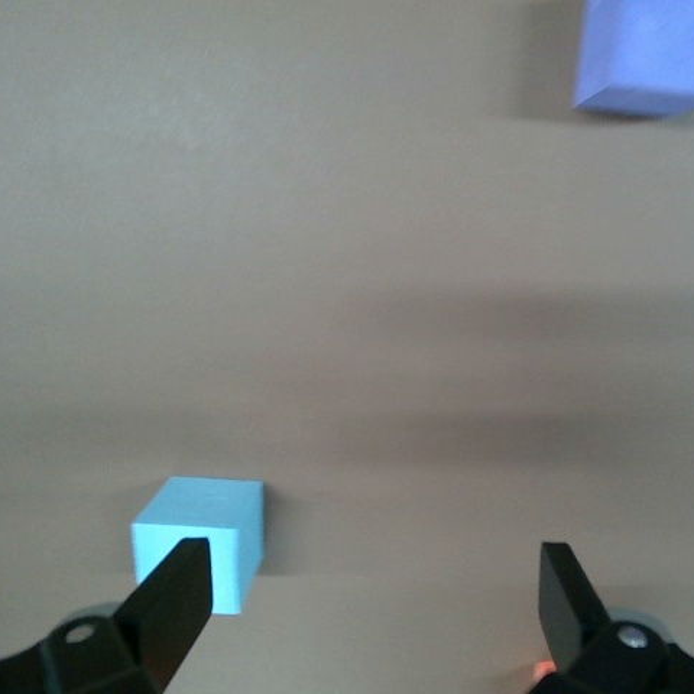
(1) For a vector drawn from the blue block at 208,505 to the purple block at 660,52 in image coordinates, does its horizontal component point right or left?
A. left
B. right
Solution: B.
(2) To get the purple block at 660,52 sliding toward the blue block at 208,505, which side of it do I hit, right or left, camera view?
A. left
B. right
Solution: B.
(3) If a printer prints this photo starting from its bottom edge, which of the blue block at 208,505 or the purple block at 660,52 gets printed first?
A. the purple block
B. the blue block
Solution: B.
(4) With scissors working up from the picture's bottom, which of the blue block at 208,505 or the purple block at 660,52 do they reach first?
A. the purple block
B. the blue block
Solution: B.
